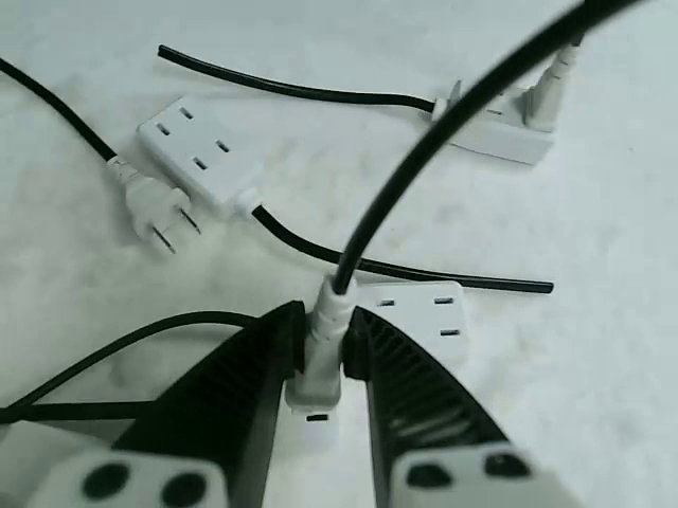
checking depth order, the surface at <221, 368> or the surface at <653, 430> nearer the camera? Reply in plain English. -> Should be the surface at <221, 368>.
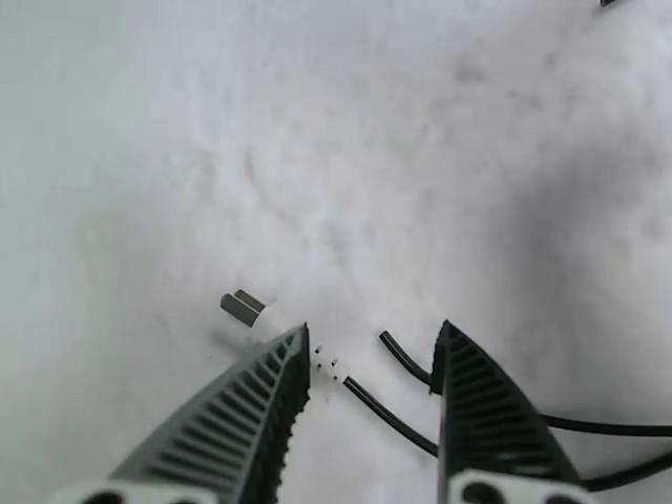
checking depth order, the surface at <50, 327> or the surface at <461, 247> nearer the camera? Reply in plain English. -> Should be the surface at <461, 247>.
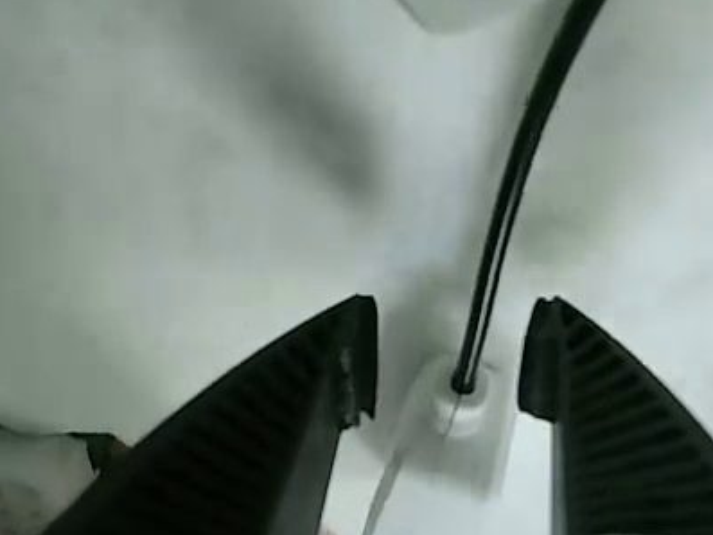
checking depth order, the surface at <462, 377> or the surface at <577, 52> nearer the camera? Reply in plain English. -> Should be the surface at <577, 52>.
